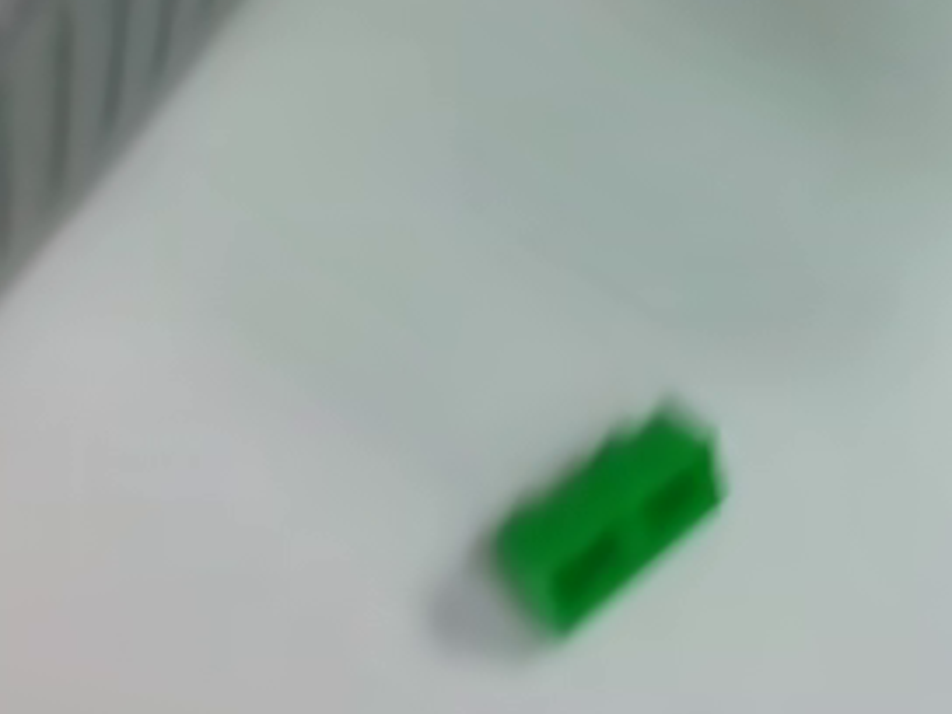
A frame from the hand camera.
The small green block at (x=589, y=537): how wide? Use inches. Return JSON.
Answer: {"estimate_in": 0.6}
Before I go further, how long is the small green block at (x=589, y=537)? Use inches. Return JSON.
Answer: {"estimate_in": 1.3}
